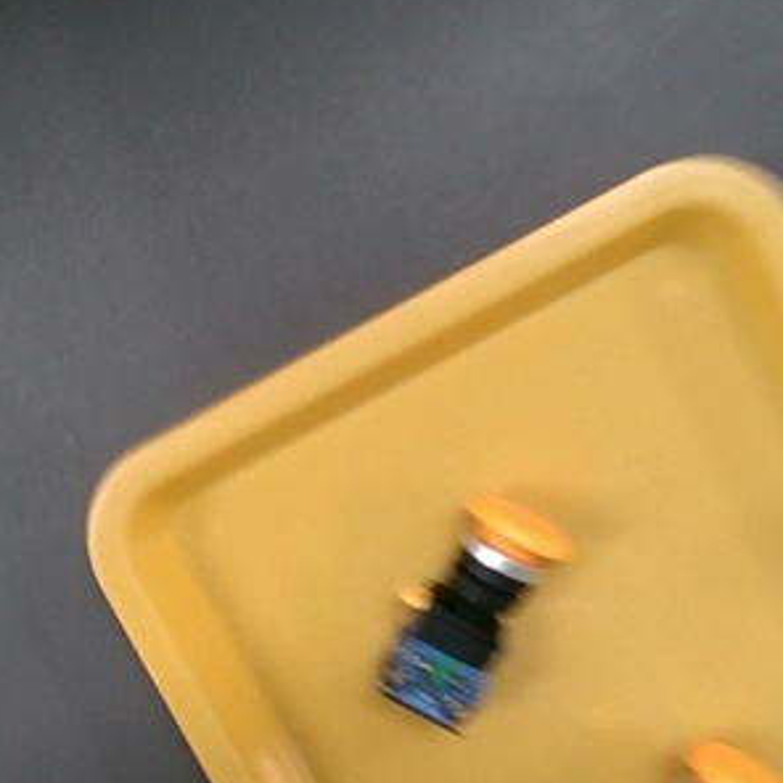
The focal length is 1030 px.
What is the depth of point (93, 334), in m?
0.39
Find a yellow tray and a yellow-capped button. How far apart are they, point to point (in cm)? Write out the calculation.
Yellow tray: pixel (654, 371), depth ≈ 36.3 cm
Yellow-capped button: pixel (509, 525), depth ≈ 34.6 cm
Difference in the image plane ≈ 7.7 cm
Depth difference = 36.3 - 34.6 = 1.7 cm
Total distance = √(difference in the image plane² + depth difference²) = √(7.7² + 1.7²) = 7.9 cm
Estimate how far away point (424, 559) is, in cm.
38.3
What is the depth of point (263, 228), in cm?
37.3
